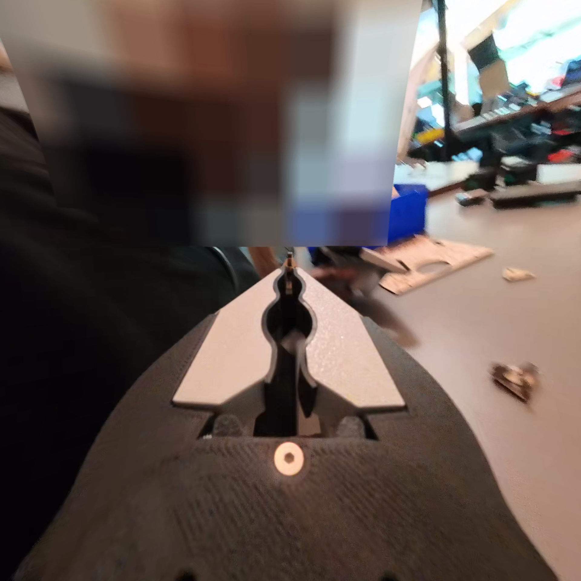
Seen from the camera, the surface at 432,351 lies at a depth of 26.9 centimetres.
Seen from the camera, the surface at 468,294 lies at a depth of 33.2 centimetres.
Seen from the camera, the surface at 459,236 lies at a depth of 49.0 centimetres.
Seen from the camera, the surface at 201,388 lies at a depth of 6.8 centimetres.
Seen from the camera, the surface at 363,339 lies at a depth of 8.4 centimetres.
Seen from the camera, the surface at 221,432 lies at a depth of 5.7 centimetres.
